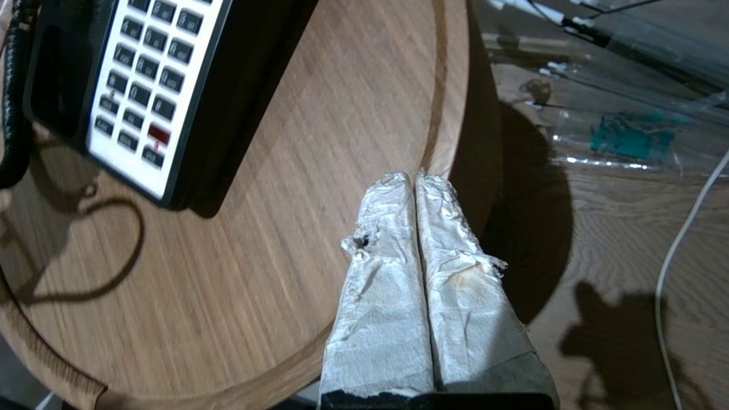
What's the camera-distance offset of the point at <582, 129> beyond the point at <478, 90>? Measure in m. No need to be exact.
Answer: Measured from the camera, the point at <582, 129> sits behind the point at <478, 90> by 0.43m.
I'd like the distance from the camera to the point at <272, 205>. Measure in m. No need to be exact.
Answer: The point at <272, 205> lies at roughly 0.24m from the camera.
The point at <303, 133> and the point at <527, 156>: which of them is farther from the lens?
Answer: Comparing the point at <527, 156> and the point at <303, 133>, the more distant object is the point at <527, 156>.
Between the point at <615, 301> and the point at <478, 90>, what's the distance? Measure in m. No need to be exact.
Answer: The actual distance between the point at <615, 301> and the point at <478, 90> is close to 0.65m.
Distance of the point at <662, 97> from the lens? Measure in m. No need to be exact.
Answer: The z-distance from the camera to the point at <662, 97> is 0.55m.
